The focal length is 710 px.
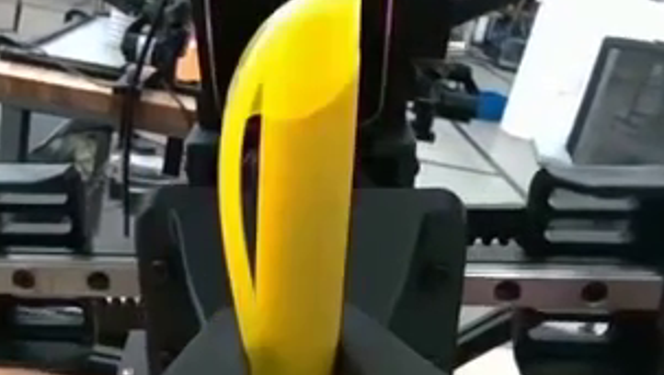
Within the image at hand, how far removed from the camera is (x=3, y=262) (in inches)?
7.79

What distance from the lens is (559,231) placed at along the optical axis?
0.645 ft

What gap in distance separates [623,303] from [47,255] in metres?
0.16

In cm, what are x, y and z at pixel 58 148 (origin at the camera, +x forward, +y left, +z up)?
(196.2, 78.9, 11.5)

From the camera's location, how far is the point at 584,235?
19.5 centimetres

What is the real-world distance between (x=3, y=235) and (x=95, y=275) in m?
0.03

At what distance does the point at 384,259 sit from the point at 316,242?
8.3cm

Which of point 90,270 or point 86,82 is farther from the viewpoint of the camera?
point 86,82

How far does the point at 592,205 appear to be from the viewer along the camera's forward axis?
19.6 centimetres

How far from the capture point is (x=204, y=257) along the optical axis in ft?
0.55

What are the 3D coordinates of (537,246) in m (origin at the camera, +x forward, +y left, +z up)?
(0.195, -0.053, -0.016)

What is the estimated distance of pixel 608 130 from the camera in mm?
2423

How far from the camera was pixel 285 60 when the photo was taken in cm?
8.1

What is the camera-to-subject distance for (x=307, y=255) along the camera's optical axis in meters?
0.08

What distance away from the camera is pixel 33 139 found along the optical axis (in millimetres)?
1711

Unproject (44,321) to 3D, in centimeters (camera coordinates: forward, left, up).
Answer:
(20.9, 8.9, -4.1)

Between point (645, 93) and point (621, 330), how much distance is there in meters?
2.42

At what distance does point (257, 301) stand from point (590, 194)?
134mm
